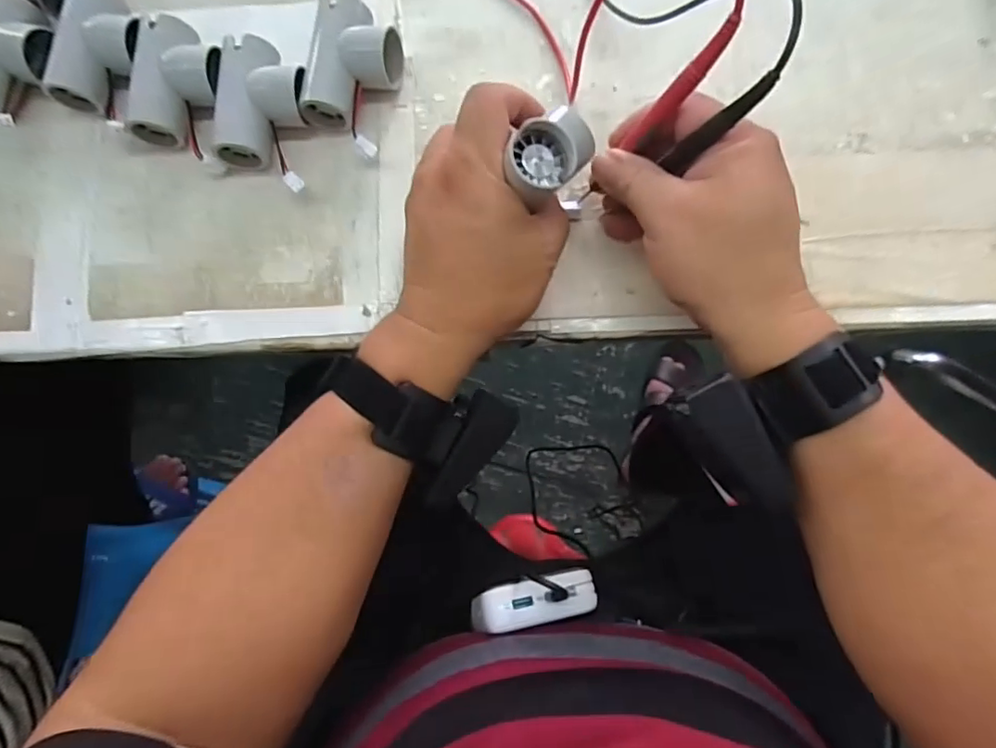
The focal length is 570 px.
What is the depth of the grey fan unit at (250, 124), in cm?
35.6
